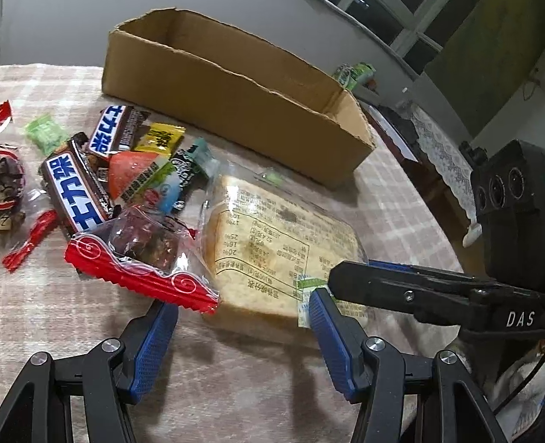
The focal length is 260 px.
How much further from the camera does the spot at pixel 241,203 appear to be than the spot at pixel 97,354? -> About 0.074 metres further away.
How far is the spot at pixel 227,215 from me, looking through this camera? -> It's roughly 0.128 metres from the lens.
Would you say the spot at pixel 424,106 is behind the spot at pixel 197,180, depth-wise, from the camera's view? Write 1 for yes and 0 for no. -> 1
